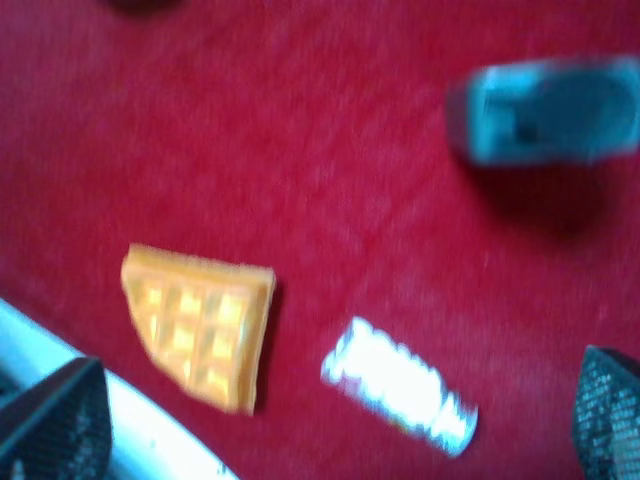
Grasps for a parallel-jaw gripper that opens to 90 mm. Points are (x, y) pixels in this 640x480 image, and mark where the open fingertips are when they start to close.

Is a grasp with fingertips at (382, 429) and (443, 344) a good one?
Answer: Yes

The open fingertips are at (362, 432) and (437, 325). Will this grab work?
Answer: Yes

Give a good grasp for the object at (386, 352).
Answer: [[380, 418], [427, 345]]

